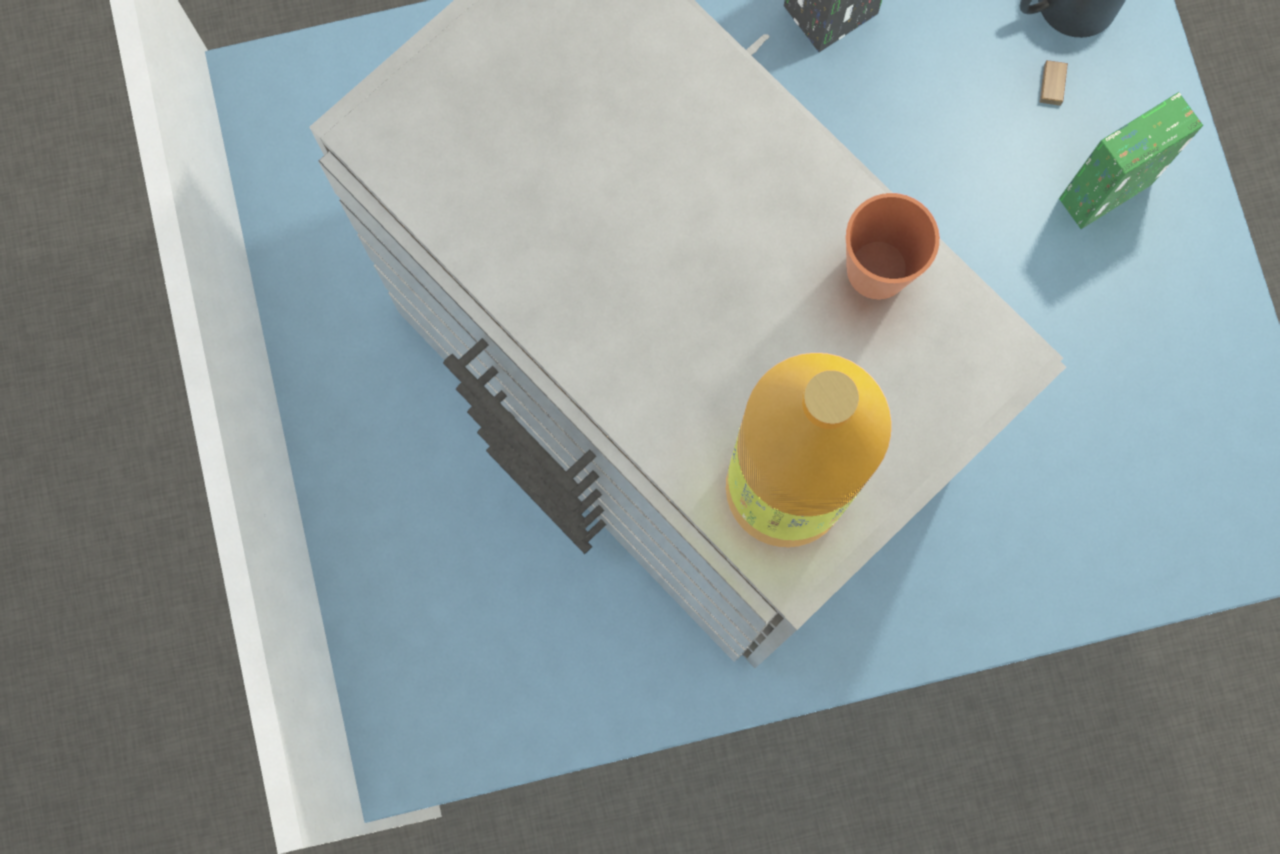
(1) Estimate how far from the lens the bottle near (806, 448) is.
Solution: approx. 0.99 m
(2) Now determine: the block near (1053, 82) or the cup near (889, 244), which is farther from the camera?
Solution: the block
(3) In three-dimensional space, how far apart are the cup near (889, 244) and the block near (1053, 82)?
Solution: approx. 0.62 m
(4) How far is the box near (1130, 160) from me, looking through this camera?
Solution: approx. 1.63 m
(5) What's the 3D distance the box near (1130, 160) to the spot at (1232, 127)?
Solution: approx. 0.96 m
(6) What distance is there between the bottle near (806, 448) and the spot at (553, 55)?
Solution: approx. 0.47 m
